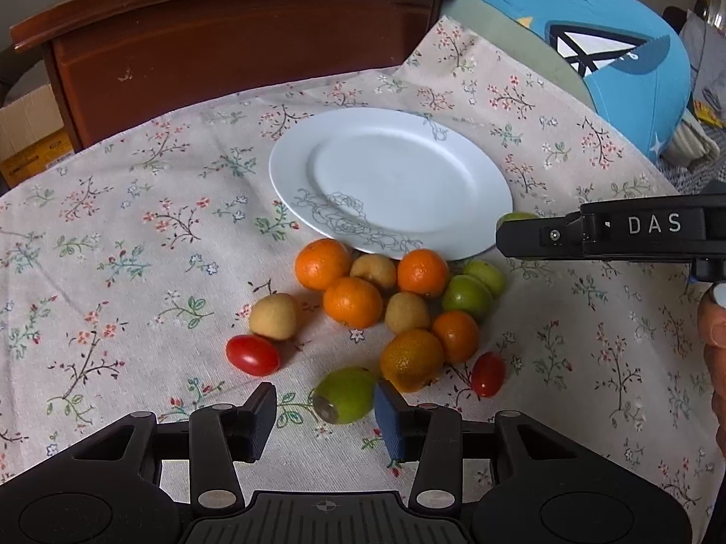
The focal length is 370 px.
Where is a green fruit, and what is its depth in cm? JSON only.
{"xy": [344, 396], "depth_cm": 17.9}
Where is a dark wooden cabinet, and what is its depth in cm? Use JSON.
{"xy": [237, 41], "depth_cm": 30.3}
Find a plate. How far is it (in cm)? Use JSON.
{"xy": [392, 181], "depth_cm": 29.8}
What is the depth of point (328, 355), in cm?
20.8
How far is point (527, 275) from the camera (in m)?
0.26
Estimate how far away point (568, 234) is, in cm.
13.8
